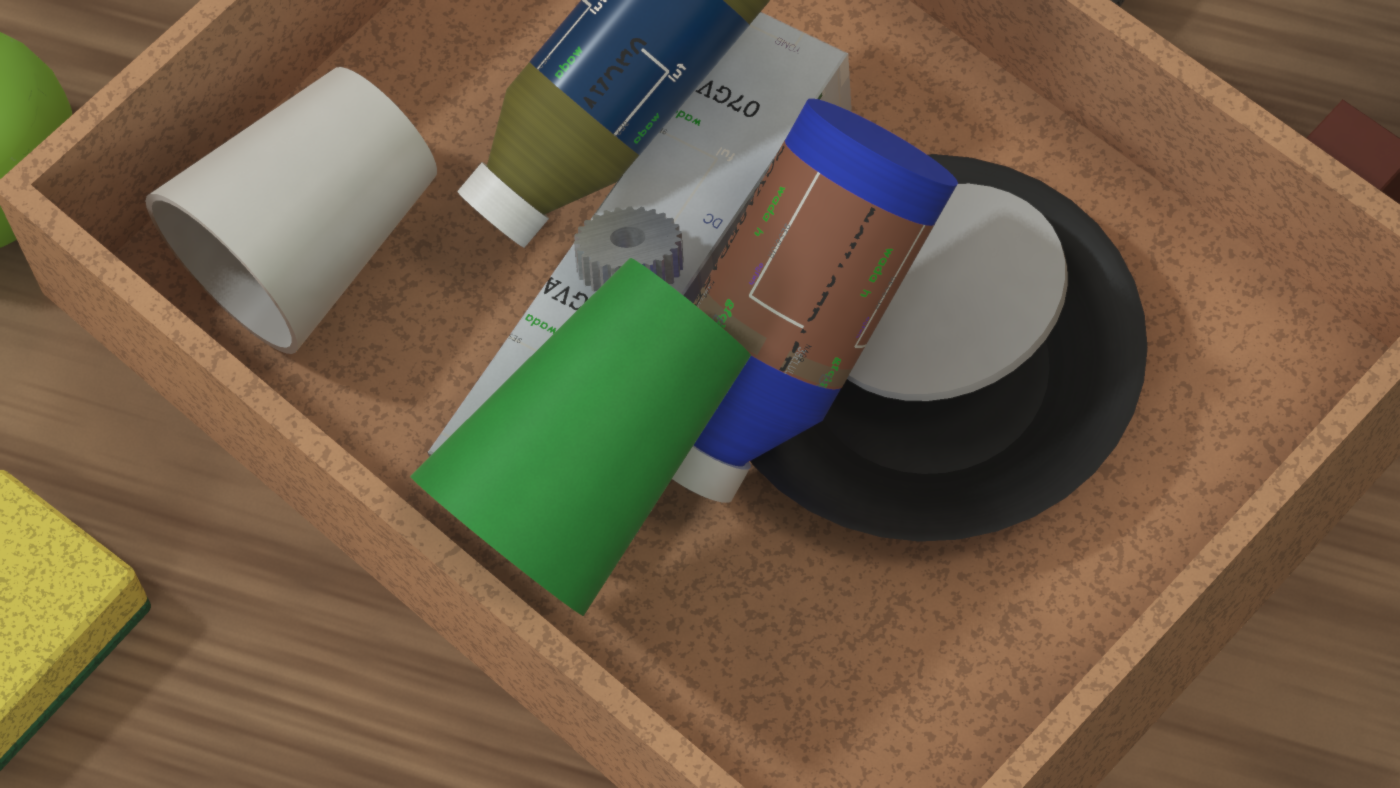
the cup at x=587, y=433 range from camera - 3.7 ft
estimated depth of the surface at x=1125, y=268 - 4.0 ft
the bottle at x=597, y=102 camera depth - 4.0 ft
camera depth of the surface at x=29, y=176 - 4.0 ft
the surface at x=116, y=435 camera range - 4.1 ft
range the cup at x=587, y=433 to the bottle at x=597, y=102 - 0.5 ft
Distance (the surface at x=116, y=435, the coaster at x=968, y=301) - 1.0 ft
